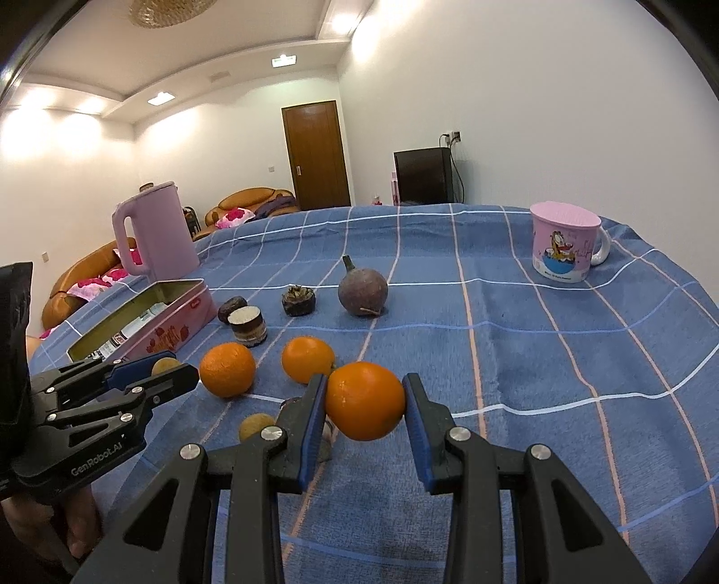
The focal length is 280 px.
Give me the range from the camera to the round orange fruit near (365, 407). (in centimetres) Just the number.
10.0
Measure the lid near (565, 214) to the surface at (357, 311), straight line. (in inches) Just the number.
11.4
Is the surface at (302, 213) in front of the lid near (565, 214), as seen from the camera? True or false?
false
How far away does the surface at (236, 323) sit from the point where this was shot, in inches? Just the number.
9.5
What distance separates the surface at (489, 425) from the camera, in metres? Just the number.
0.138
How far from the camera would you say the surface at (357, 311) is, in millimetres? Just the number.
267
